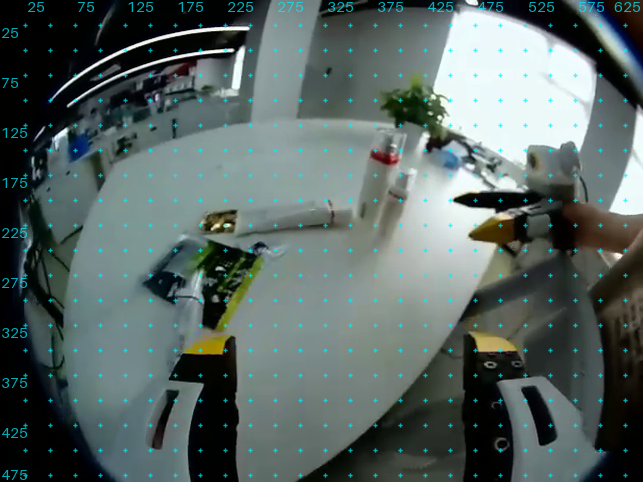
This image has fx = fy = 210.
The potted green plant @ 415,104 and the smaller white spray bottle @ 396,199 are 81.1 cm apart.
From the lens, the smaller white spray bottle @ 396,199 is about 29.7 cm away.
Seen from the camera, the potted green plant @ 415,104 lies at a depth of 78.7 cm.
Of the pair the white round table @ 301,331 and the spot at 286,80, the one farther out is the spot at 286,80.
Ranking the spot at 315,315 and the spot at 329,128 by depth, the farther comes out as the spot at 329,128.
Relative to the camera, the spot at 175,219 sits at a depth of 29.6 cm.
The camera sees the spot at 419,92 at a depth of 77.6 cm.
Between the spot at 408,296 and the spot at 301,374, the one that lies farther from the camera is the spot at 408,296.
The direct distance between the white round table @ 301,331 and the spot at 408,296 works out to 14.5 cm.
